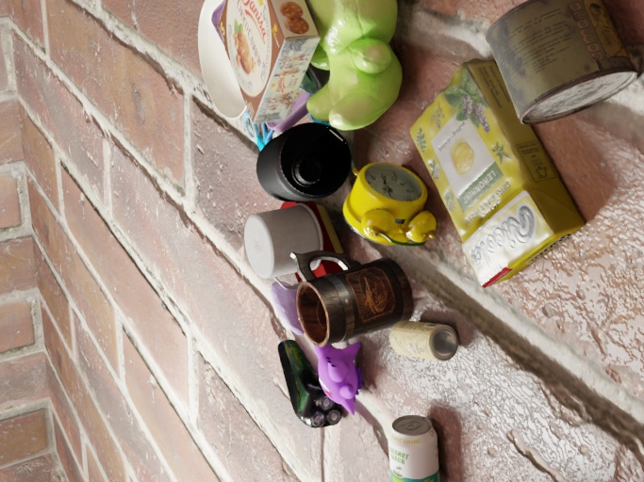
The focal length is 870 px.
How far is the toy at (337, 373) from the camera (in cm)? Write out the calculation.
Opposite edges: (346, 346), (353, 414)
Real size parallel to the image plane ~ 8.6 cm
Apparent size = sqrt((353 - 346)**2 + (414 - 346)**2) = 68 px
Depth = focal length * real size / apparent size = 870 * 8.6 / 68 = 110.0 cm
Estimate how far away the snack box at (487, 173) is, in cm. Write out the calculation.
Opposite edges: (443, 88), (534, 258)
Real size parallel to the image plane ~ 17.4 cm
Apparent size = sqrt((534 - 443)**2 + (258 - 88)**2) = 193 px
Depth = focal length * real size / apparent size = 870 * 17.4 / 193 = 78.4 cm
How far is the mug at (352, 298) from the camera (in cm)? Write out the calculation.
Opposite edges: (296, 298), (413, 298)
Real size parallel to the image plane ~ 13.3 cm
Apparent size = 413 - 296 = 117 px
Depth = focal length * real size / apparent size = 870 * 13.3 / 117 = 98.9 cm
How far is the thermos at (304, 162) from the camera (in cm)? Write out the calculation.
Opposite edges: (256, 162), (352, 162)
Real size parallel to the image plane ~ 11.0 cm
Apparent size = 352 - 256 = 96 px
Depth = focal length * real size / apparent size = 870 * 11.0 / 96 = 99.7 cm
